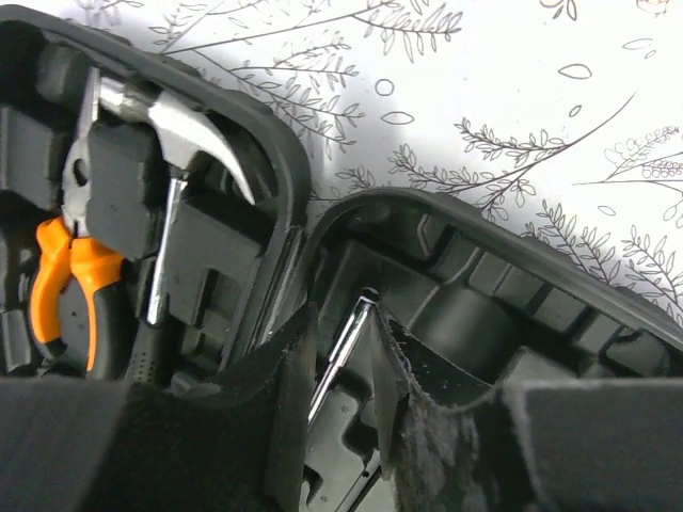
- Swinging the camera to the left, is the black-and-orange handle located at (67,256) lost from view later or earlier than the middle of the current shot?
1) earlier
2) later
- 2
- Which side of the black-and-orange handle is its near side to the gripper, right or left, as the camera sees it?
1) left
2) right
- 2
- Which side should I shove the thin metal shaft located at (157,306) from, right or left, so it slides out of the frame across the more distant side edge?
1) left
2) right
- 1
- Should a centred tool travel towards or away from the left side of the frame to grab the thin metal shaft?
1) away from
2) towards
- 2
